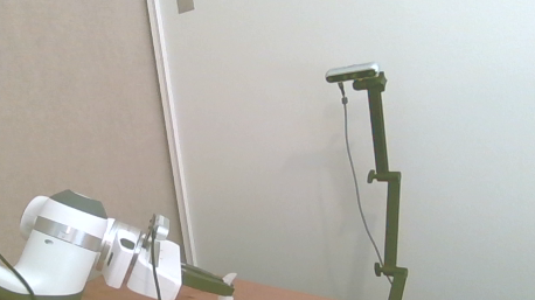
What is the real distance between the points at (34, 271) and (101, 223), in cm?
10.7
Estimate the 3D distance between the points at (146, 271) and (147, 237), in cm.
16.0
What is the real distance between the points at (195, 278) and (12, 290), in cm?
28.8
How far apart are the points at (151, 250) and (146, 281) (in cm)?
10.6
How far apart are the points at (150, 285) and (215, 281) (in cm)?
13.7
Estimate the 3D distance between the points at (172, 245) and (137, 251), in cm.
14.0
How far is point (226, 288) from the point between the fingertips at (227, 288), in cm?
1.0
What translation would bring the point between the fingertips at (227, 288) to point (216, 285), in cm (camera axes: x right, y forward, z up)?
-1.8, -1.5, 0.9
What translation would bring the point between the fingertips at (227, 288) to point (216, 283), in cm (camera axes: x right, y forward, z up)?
-1.8, -1.7, 1.3
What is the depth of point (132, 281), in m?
0.671
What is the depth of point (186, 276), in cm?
74.7
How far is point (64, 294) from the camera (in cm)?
61.2
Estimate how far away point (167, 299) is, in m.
0.673
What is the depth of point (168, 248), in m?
0.808
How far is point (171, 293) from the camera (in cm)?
67.1
